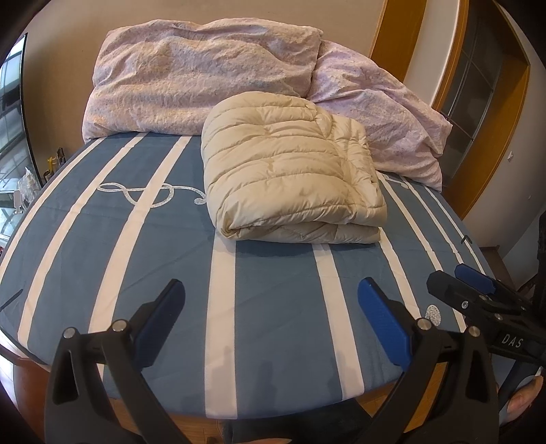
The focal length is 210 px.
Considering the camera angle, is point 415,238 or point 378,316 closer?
point 378,316

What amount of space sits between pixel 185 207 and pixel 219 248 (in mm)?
91

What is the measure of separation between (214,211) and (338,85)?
46.0 centimetres

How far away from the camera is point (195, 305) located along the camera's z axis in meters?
0.197

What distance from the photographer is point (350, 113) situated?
479 mm

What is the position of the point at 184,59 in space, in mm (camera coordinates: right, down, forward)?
(-215, -399, 363)

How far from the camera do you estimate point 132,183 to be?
30.3cm

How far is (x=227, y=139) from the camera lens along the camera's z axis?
0.295m

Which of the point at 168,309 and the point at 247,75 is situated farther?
the point at 247,75

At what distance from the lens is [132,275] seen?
0.651ft

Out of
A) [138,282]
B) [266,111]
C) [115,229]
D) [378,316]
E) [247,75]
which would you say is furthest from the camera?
[247,75]

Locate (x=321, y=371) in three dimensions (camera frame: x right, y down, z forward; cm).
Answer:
(5.0, 15.0, 17.0)

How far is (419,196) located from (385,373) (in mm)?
538

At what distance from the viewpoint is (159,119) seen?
0.412m

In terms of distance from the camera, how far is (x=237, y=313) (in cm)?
20.2

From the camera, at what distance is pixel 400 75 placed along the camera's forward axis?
502 mm

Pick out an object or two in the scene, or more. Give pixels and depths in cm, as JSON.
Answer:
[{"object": "blue-and-white striped bed", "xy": [266, 290], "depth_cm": 22.9}]

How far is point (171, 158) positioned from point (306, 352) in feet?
1.331
